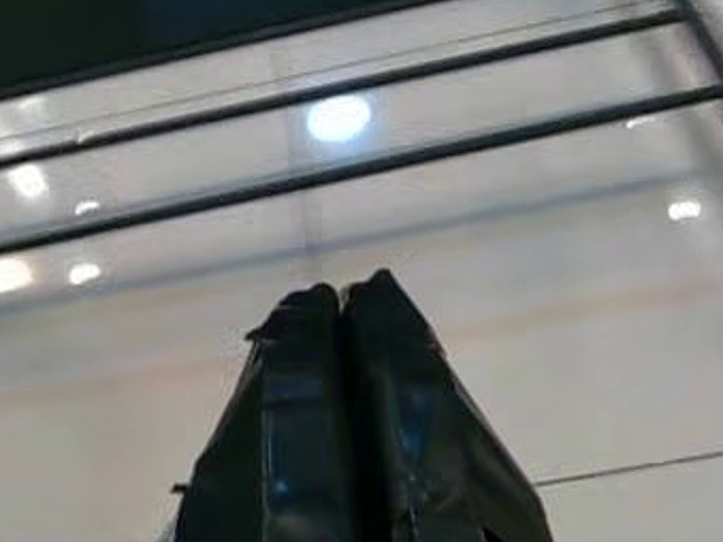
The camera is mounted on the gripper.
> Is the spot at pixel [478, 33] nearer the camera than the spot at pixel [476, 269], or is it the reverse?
spot at pixel [476, 269]
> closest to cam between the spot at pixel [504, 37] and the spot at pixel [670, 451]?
spot at pixel [670, 451]
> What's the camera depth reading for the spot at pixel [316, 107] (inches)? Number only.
39.6
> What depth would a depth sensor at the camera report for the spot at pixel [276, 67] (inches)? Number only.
41.3
